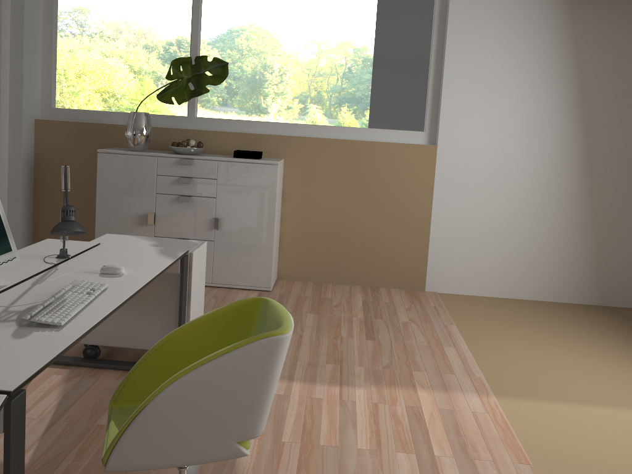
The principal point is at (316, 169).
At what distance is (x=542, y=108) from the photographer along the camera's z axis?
4.66 meters

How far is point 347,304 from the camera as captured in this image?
14.3 feet

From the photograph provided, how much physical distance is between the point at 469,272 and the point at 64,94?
158 inches

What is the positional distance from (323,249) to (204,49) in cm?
209

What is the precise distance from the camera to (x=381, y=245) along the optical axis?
4840 millimetres

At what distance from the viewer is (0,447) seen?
89.3 inches

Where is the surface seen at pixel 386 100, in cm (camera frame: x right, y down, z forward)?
(63, -62, 484)

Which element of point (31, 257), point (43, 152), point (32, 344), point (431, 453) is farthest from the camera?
point (43, 152)

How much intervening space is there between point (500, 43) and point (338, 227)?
2113 mm

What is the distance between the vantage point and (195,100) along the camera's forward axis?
4.91 meters

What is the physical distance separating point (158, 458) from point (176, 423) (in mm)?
112

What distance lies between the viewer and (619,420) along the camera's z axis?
9.26 feet

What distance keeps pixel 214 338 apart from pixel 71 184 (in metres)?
3.61

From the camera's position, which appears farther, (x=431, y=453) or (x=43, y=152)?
(x=43, y=152)

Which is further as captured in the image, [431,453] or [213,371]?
[431,453]

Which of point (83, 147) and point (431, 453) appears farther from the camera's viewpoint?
point (83, 147)

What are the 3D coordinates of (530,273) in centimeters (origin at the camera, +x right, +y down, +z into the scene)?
(189, 91, 479)

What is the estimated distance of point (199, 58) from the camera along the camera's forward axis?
4604 millimetres

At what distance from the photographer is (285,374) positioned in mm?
3089

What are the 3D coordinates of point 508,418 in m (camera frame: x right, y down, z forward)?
(0.98, 1.27, 2.76)

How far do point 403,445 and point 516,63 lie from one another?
3335mm

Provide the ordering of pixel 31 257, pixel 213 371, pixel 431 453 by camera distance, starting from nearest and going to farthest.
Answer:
pixel 213 371 → pixel 431 453 → pixel 31 257

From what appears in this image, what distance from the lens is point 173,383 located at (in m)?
1.54
